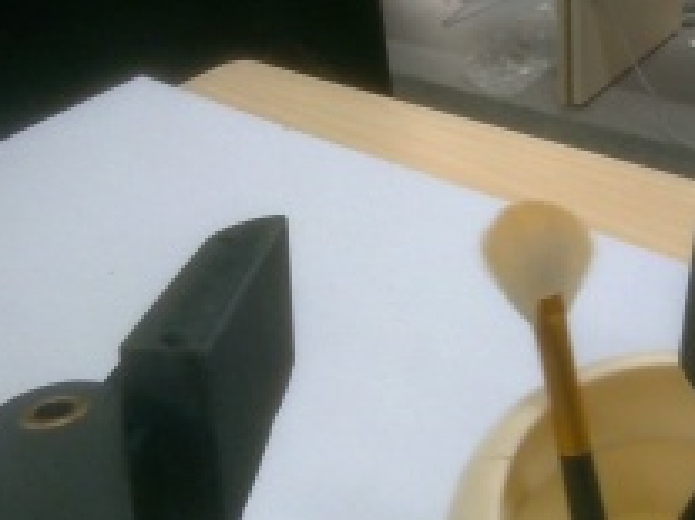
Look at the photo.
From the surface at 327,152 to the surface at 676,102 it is 1497 millimetres.
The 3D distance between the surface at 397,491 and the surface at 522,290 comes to 139 millimetres.
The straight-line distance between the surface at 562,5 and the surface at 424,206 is 1394 millimetres.
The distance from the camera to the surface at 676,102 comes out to 1692 millimetres.
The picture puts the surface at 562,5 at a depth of 1606 millimetres.
